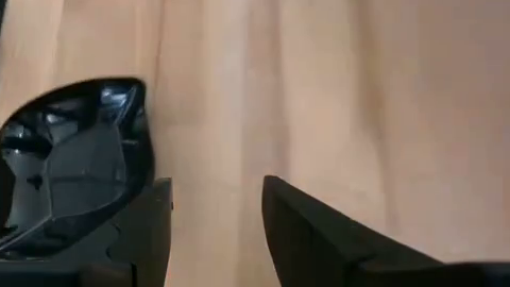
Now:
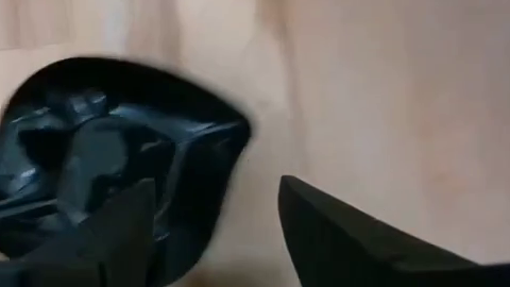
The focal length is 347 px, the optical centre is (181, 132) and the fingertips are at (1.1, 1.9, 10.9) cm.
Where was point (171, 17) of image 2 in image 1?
[280, 119]
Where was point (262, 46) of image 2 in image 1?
[360, 147]
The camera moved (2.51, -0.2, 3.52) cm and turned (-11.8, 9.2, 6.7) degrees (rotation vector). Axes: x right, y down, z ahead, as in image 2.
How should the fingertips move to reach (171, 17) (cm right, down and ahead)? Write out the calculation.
Match in image 1: (280, 119)
Lens distortion: small
Without the rotation = (280, 119) rotated by (11.8, -9.2, -6.7) degrees = (218, 39)
Shift in x = 218 − 171 = 47 px
Pixels from centre = 218 − 181 = 37 px
Depth = (focal length × move right − pixels from centre × move ahead) / shift = (347 × 2.51 − 37 × 3.52) / 47 = (870.97 − 130.24) / 47 = 740.73 / 47 = 15.8 cm
Right of the camera = (x − centre x) × depth / focal length = (171 − 181) × 15.8 / 347 = -0.5 cm
Down from the camera = (y − centre y) × depth / focal length = (17 − 132) × 15.8 / 347 = -5.2 cm
Offset = (right, down, depth) − fingertips = (-0.5, -5.2, 15.8) − (1.1, 1.9, 10.9) = (-1.6, -7.1, 4.9) cm
Between the fingers? no
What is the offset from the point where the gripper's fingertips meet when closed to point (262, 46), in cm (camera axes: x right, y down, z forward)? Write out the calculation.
Match in image 1: (360, 147)
Lens distortion: small
Without the rotation = (360, 147) rotated by (11.8, -9.2, -6.7) degrees = (293, 59)
Shift in x = 293 − 262 = 31 px
Pixels from centre = 293 − 181 = 112 px
Depth = (focal length × move right − pixels from centre × move ahead) / shift = (347 × 2.51 − 112 × 3.52) / 31 = (870.97 − 394.24) / 31 = 476.73 / 31 = 15.4 cm
Right of the camera = (x − centre x) × depth / focal length = (262 − 181) × 15.4 / 347 = 3.6 cm
Down from the camera = (y − centre y) × depth / focal length = (46 − 132) × 15.4 / 347 = -3.8 cm
Offset = (right, down, depth) − fingertips = (3.6, -3.8, 15.4) − (1.1, 1.9, 10.9) = (2.5, -5.7, 4.5) cm
Between the fingers? no
